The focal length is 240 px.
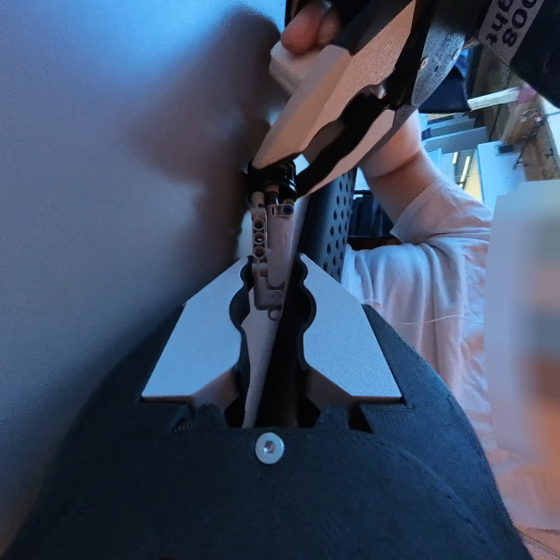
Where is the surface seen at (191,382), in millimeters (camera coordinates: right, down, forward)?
(-25, 28, 67)

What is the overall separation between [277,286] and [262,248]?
22 mm

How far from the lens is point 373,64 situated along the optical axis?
121mm

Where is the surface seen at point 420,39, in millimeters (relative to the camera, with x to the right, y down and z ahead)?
(75, -128, 131)

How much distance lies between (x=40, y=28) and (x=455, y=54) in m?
0.21

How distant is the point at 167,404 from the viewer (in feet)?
0.20

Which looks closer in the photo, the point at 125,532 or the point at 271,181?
the point at 125,532

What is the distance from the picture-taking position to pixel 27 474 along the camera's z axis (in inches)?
2.63

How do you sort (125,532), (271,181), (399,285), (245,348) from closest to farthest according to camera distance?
(125,532), (245,348), (271,181), (399,285)

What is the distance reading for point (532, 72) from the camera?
0.440 feet

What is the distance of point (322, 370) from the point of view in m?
0.07

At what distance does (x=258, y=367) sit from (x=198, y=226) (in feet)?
0.35

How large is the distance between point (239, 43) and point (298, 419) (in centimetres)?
25.2

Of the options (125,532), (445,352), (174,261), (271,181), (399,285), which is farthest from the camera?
(399,285)

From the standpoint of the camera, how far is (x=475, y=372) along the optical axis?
27.2 cm

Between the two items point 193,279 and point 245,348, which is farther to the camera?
point 193,279

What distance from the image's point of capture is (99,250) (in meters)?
0.08

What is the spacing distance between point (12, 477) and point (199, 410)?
56mm

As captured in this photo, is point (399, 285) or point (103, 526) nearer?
point (103, 526)

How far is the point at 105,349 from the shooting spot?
8.3cm

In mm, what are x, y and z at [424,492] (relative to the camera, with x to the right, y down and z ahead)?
(26, 38, 45)

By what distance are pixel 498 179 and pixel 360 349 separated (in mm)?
6820

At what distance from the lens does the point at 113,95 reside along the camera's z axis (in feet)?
0.27
